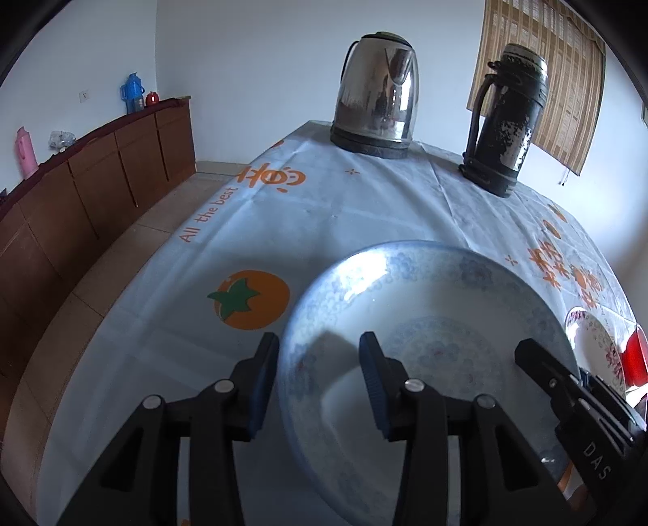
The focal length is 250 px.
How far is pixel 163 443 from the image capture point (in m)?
0.050

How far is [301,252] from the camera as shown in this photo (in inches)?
8.16

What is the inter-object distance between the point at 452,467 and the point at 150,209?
2192 mm

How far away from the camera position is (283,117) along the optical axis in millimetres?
1563

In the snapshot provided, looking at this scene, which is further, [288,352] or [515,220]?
[515,220]

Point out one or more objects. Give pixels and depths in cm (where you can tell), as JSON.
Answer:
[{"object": "long brown wooden sideboard", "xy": [93, 178]}, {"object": "blue flask", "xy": [133, 91]}, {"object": "pink flask", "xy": [25, 152]}, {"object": "bamboo blind", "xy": [572, 101]}, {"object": "desk", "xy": [365, 211], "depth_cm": 26.0}]

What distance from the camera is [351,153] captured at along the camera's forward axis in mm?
387

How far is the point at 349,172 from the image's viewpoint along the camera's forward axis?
0.329 meters

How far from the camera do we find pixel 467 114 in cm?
116.9

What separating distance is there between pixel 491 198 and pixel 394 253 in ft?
1.144

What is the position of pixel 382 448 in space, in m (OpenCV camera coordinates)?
(0.033, 0.085, 0.097)

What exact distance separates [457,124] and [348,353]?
1.813m

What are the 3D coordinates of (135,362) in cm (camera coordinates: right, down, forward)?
(-11.9, 5.7, 12.4)

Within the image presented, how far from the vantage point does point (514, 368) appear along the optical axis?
0.409ft

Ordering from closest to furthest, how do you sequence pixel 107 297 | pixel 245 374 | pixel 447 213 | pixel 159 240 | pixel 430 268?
pixel 245 374, pixel 430 268, pixel 447 213, pixel 107 297, pixel 159 240

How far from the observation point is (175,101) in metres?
1.383

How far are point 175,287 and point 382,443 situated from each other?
0.174m

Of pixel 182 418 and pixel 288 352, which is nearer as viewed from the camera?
pixel 182 418
